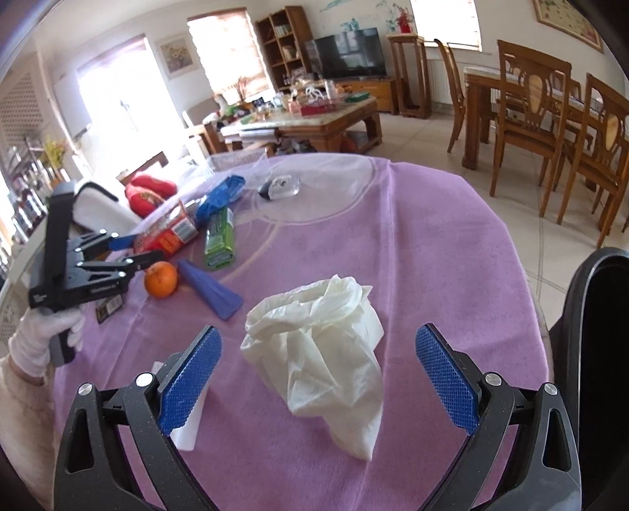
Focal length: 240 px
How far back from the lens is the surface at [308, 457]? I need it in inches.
4.0 inches
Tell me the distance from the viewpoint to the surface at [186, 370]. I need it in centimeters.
7.4 centimeters
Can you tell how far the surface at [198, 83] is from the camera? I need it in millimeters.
2597 millimeters
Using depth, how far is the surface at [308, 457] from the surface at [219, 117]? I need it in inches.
134.5 inches
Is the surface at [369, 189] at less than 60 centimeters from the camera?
Yes
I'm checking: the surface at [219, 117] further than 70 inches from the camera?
Yes
